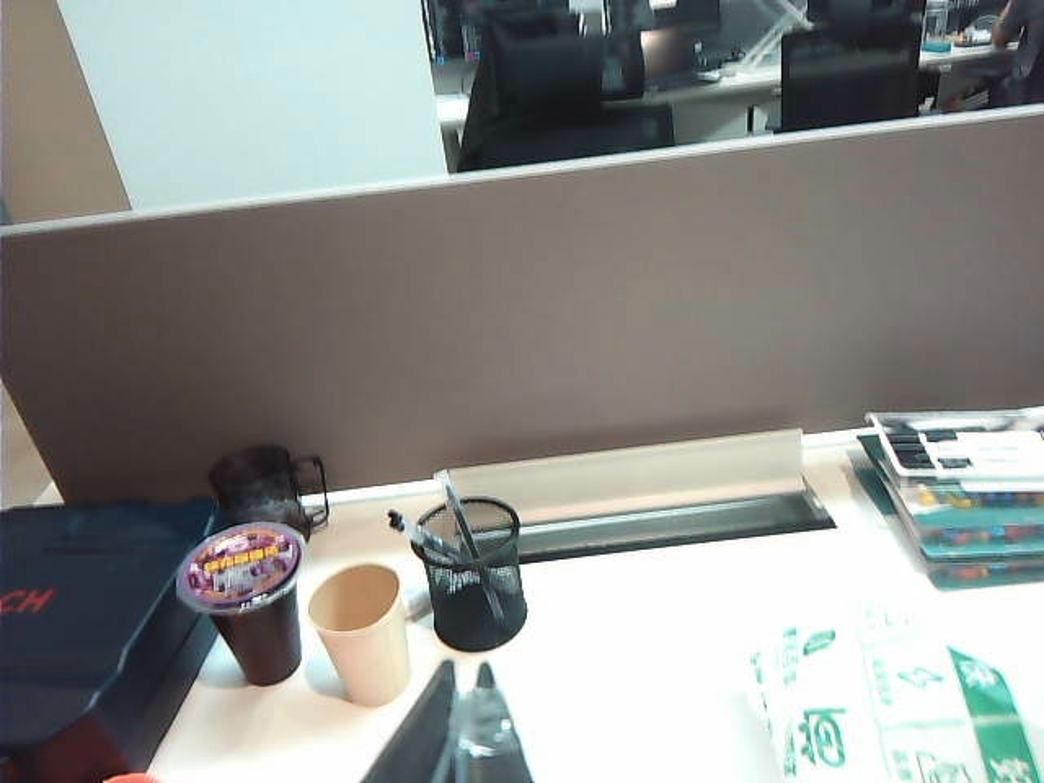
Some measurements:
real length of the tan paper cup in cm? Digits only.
10.8
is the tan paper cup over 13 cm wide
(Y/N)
N.
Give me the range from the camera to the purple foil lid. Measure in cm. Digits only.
54.8
